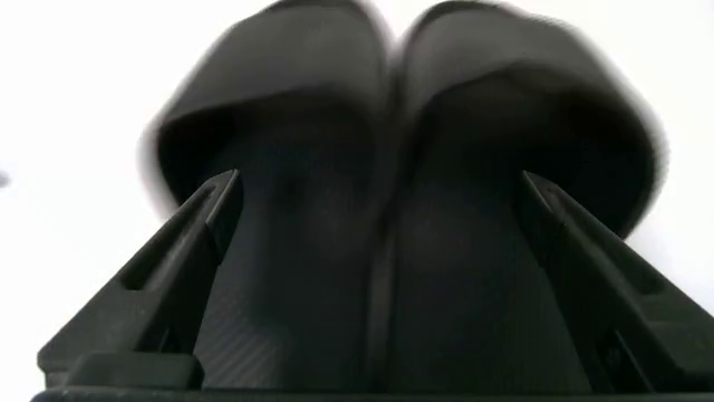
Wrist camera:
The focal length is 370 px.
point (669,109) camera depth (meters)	0.220
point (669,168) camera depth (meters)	0.201
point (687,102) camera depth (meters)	0.223
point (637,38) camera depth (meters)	0.247
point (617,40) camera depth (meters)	0.248
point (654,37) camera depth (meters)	0.246
